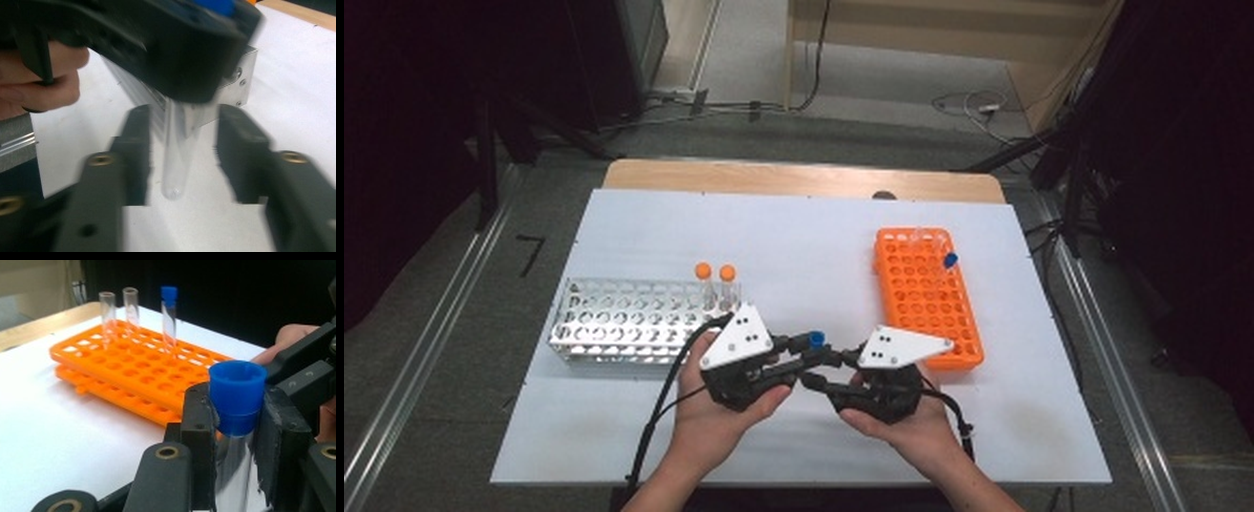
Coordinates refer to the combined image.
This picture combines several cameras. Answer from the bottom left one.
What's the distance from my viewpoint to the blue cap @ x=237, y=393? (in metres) Roughly 0.09 m.
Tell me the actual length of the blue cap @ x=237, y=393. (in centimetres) Roughly 3 cm.
